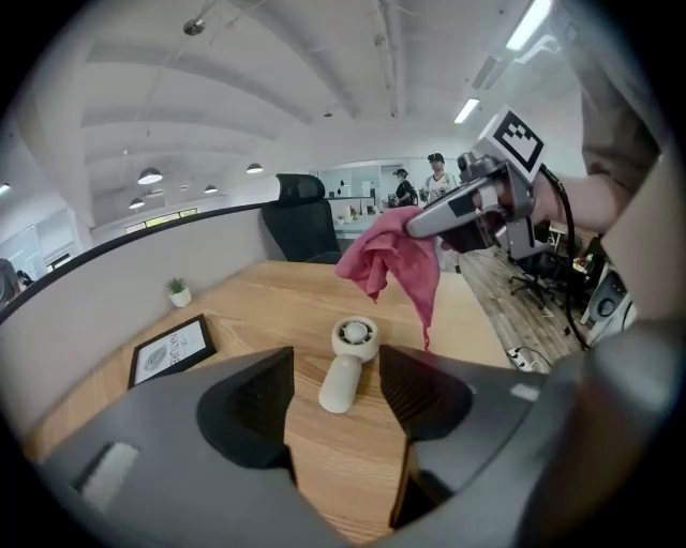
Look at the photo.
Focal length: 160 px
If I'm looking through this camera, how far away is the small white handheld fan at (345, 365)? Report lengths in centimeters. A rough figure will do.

I'd say 19 centimeters.

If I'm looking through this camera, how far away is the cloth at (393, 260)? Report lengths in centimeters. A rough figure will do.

I'd say 18 centimeters.

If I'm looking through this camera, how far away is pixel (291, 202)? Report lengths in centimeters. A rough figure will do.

I'd say 81 centimeters.

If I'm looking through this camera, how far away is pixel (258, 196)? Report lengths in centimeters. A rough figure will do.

I'd say 528 centimeters.

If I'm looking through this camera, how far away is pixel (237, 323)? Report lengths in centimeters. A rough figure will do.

I'd say 32 centimeters.

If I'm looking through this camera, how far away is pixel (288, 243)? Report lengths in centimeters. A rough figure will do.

I'd say 80 centimeters.

